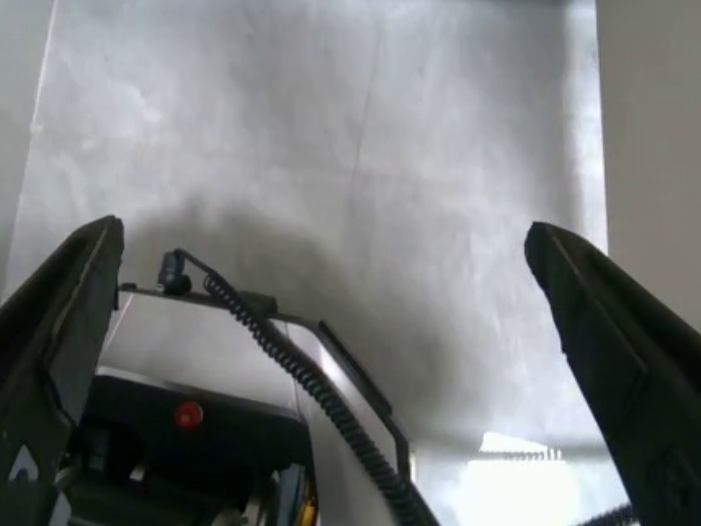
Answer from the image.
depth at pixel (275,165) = 0.795 metres
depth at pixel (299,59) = 0.795 metres
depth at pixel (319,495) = 0.545 metres
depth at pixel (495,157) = 0.759 metres
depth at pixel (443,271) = 0.765 metres
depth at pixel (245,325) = 0.536 metres
